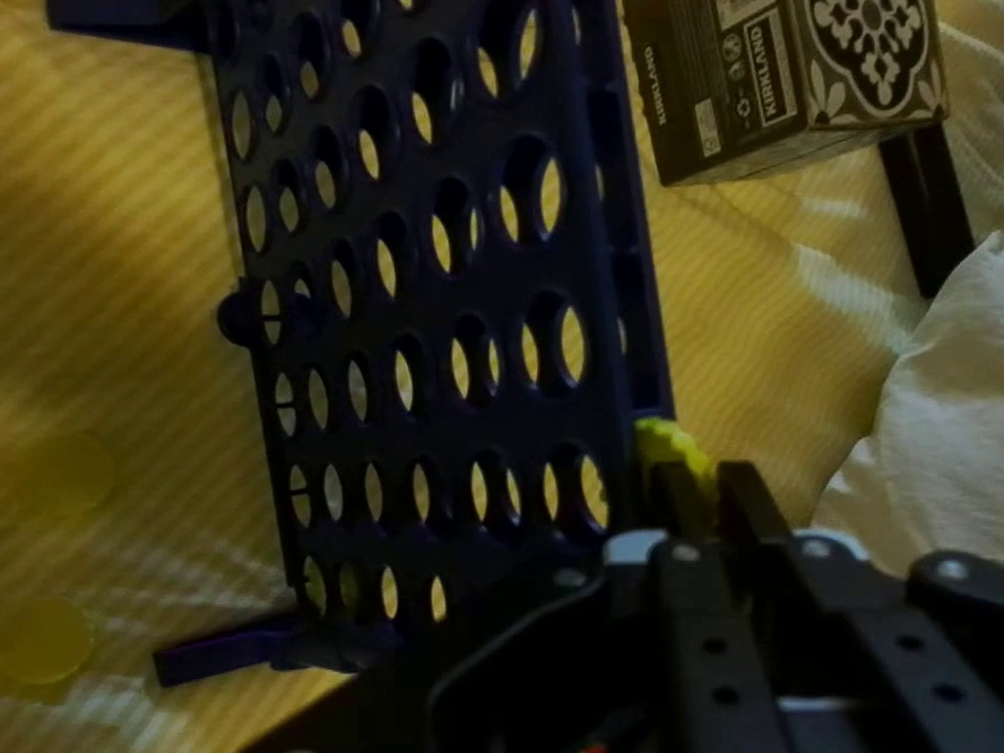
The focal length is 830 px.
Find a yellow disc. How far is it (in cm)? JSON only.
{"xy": [42, 637], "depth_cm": 30.8}
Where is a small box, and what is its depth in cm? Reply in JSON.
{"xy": [780, 80], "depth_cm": 42.0}
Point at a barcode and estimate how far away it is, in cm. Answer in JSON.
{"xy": [706, 117], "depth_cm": 45.9}
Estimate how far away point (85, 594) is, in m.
0.320
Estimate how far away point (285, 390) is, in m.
0.327
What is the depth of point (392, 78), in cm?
21.8
